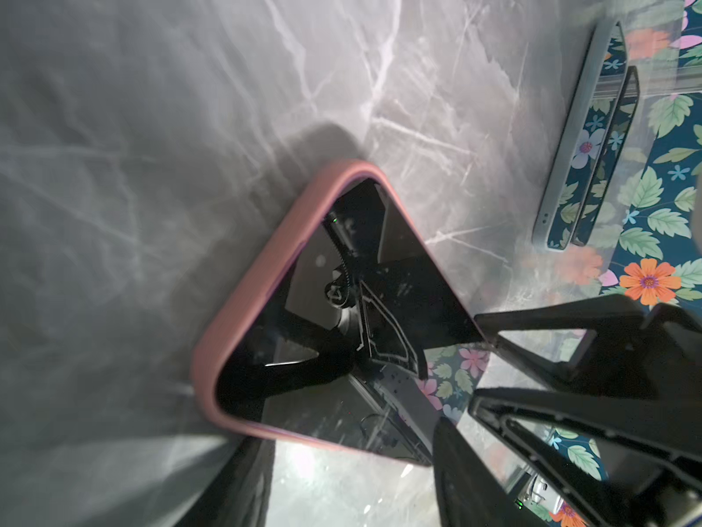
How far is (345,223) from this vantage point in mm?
83

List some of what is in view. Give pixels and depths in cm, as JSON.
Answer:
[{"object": "pink phone case", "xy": [261, 273], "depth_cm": 7.4}]

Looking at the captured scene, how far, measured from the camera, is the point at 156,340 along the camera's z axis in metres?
0.068

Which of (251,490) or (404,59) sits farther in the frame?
(404,59)

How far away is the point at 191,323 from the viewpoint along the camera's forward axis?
7.2 cm

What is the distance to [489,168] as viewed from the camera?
0.152m

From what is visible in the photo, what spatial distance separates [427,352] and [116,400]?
0.317ft

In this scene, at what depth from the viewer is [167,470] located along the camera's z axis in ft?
0.253

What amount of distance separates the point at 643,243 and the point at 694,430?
0.715 metres

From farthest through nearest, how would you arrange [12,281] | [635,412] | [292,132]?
[635,412] → [292,132] → [12,281]

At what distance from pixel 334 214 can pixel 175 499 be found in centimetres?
8.5

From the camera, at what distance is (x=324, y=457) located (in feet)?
0.396

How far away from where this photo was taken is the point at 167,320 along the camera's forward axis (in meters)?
0.068

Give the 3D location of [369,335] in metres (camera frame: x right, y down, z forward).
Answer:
(0.006, 0.023, 0.101)

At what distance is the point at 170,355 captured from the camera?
70 mm

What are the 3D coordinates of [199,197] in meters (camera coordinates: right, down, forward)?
(-0.033, -0.014, 0.066)

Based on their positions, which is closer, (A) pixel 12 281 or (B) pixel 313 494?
(A) pixel 12 281

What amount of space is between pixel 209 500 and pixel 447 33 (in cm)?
14.6
